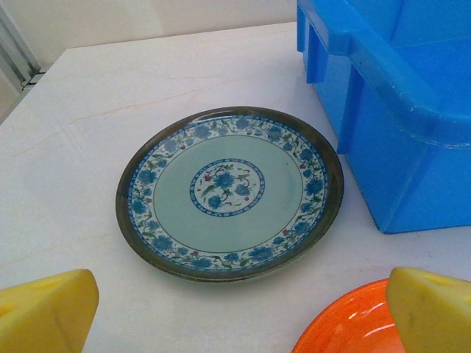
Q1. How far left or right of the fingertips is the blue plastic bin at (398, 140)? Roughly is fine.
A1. 7 centimetres to the right

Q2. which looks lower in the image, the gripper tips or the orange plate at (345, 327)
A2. The orange plate at (345, 327)

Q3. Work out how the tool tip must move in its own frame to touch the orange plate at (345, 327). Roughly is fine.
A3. 5 centimetres to the right; 4 centimetres down; 2 centimetres forward

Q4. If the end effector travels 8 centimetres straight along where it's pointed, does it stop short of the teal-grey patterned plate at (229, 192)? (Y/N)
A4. Y

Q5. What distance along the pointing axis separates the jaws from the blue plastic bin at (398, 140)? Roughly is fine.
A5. About 6 centimetres

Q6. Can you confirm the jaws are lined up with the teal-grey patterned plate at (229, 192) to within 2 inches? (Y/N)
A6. Y

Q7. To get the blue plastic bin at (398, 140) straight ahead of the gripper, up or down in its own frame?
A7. Up

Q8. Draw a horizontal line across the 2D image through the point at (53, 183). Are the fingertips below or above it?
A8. Below

